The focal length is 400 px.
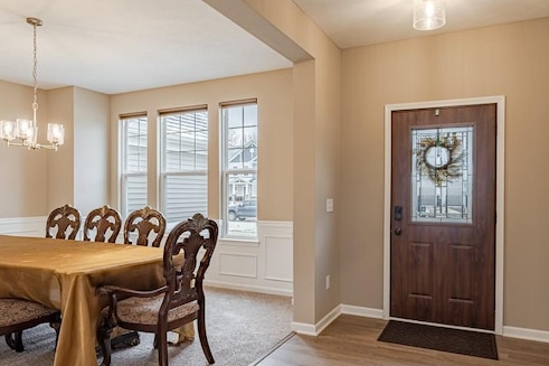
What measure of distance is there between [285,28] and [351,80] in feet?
3.95

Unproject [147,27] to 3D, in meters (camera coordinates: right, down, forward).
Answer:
(-1.12, -1.37, 3.60)

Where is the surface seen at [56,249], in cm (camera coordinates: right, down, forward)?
(-178, 54, 328)

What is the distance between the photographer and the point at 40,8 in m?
3.25

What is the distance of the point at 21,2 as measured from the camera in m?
3.16

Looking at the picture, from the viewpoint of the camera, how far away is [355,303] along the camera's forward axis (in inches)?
152

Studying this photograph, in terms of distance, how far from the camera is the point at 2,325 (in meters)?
2.50

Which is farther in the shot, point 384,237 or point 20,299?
point 384,237

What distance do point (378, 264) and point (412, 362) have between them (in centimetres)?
110

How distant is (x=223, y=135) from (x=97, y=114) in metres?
2.04

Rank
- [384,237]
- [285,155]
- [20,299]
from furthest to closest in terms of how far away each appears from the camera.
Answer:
[285,155] → [384,237] → [20,299]

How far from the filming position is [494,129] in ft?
11.1

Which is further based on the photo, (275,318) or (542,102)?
(275,318)

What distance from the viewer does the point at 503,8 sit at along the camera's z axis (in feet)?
10.1

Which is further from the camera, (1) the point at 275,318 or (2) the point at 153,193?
(2) the point at 153,193

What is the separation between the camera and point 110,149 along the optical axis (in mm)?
6030

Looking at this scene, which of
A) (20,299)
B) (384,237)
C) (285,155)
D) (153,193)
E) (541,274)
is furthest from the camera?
(153,193)

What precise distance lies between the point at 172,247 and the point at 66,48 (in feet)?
9.45

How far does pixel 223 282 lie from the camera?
5.15 metres

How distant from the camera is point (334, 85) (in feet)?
12.6

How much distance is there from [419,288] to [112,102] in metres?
4.97

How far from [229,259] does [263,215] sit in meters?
0.75

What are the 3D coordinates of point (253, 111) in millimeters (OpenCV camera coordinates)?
(-265, -897, 5065)
